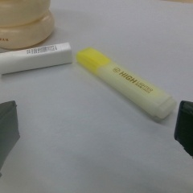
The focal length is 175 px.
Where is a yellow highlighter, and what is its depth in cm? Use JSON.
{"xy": [129, 82], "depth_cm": 16.4}
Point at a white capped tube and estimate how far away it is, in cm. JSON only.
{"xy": [32, 57], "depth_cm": 19.7}
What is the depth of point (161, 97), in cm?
14.6
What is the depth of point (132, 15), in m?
0.302
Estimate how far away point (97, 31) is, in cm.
26.8
